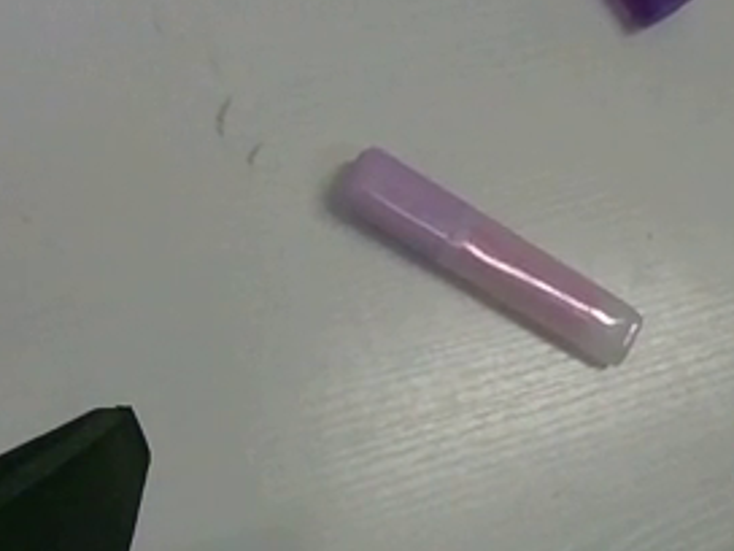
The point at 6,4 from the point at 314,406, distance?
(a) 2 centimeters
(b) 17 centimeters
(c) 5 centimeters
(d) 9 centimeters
b
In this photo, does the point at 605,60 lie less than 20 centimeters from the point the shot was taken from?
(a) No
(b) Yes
a
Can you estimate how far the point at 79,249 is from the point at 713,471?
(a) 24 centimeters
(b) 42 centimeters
a
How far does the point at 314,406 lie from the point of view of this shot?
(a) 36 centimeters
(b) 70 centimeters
a
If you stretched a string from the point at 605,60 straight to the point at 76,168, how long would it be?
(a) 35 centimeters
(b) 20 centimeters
b
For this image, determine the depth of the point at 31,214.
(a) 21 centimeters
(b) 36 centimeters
b
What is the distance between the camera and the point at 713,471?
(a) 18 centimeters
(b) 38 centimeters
b
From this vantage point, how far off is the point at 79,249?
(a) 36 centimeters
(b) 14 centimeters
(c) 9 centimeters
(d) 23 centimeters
a
